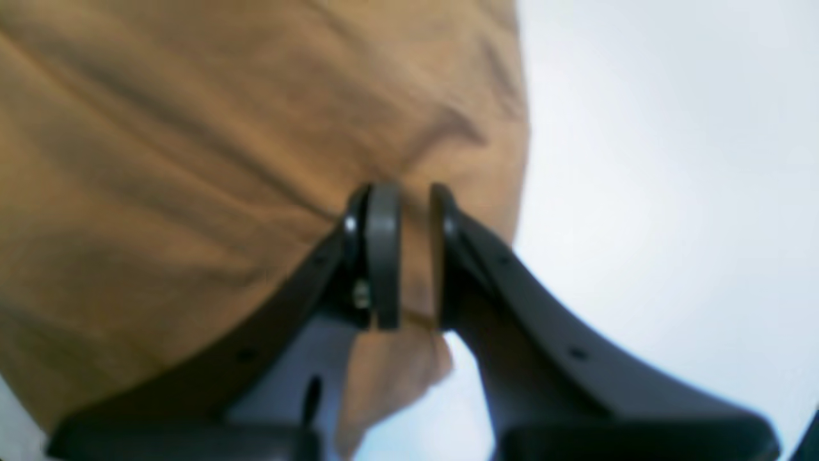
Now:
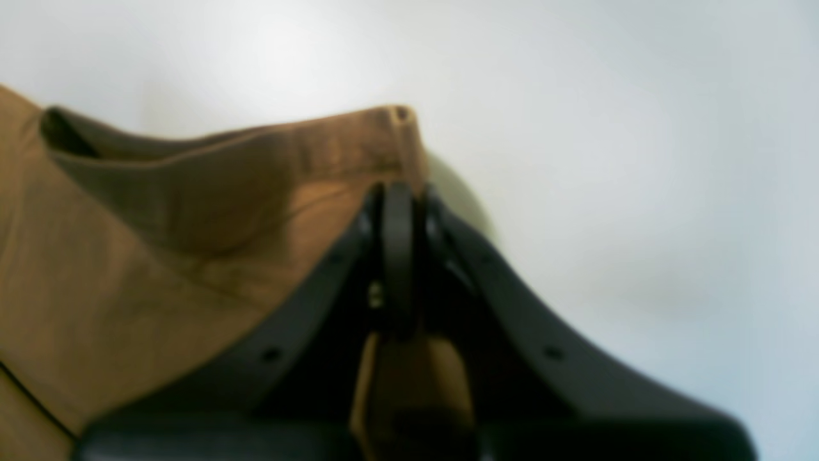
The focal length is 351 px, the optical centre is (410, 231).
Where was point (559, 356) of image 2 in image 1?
on the gripper
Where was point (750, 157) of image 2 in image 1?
out of view
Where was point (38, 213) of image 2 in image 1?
out of view
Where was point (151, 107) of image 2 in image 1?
out of view
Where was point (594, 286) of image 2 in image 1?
[517, 37]
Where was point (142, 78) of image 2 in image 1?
out of view
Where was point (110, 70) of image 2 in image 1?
out of view
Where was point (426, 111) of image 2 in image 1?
out of view
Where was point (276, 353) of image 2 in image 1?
on the gripper
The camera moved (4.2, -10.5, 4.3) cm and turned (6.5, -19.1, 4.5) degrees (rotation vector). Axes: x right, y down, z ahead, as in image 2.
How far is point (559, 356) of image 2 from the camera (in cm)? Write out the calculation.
Same point in image 1: it moves with the camera, so can't triangulate
Estimated depth ≈ 5.6 cm
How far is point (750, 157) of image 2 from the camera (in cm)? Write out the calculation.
Same point in image 1: out of view, so can't triangulate
Estimated depth ≈ 11.5 cm
